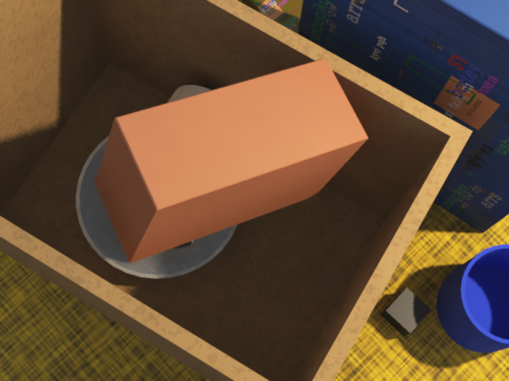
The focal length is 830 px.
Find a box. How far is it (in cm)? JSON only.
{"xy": [224, 156], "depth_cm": 46.4}
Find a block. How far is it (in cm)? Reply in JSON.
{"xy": [406, 312], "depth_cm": 66.6}
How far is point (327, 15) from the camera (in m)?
0.547
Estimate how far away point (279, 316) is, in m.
0.685
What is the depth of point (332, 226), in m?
0.707
